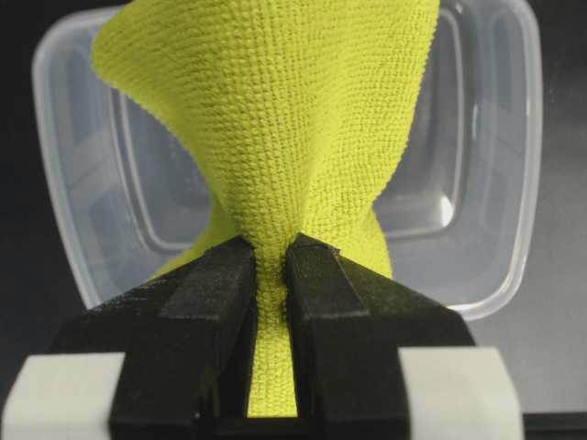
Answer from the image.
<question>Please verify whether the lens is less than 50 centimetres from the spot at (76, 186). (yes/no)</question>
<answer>Yes.</answer>
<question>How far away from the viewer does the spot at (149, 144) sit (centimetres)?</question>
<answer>Approx. 31.1 centimetres.</answer>
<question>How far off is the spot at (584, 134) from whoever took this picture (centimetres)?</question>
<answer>Approx. 31.6 centimetres.</answer>
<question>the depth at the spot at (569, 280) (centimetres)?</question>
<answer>Approx. 33.7 centimetres.</answer>
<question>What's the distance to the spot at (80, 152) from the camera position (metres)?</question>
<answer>Approx. 0.288 metres.</answer>
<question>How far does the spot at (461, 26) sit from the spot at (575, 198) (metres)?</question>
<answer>Approx. 0.118 metres.</answer>
